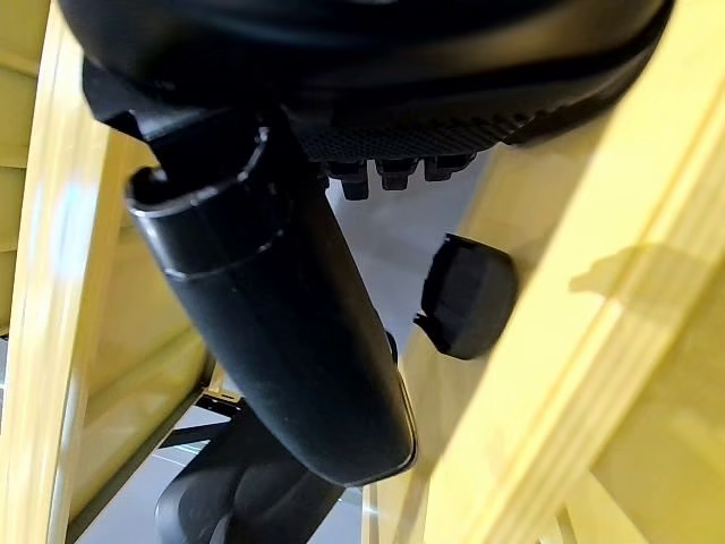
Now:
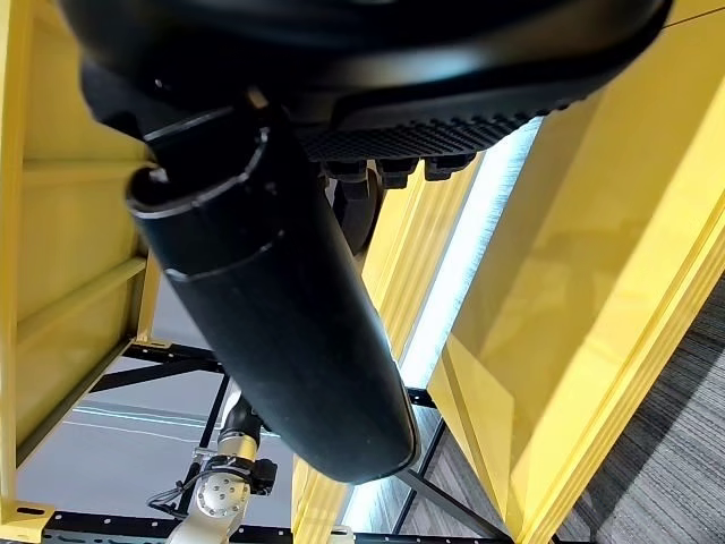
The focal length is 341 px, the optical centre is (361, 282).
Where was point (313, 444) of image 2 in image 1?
on the gripper
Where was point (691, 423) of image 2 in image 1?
out of view
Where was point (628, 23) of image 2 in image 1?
on the gripper
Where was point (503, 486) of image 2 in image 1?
out of view
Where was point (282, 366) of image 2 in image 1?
on the gripper
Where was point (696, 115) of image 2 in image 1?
out of view
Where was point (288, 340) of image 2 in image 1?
on the gripper
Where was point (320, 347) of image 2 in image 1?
on the gripper
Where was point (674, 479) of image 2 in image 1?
out of view
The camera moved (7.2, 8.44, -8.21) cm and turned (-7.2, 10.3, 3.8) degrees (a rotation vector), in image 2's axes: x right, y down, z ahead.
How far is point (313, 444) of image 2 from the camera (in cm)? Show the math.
Same point in image 1: it moves with the camera, so can't triangulate
Depth: about 7.8 cm
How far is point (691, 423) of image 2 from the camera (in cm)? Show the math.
Same point in image 1: out of view, so can't triangulate
Depth: about 55.8 cm
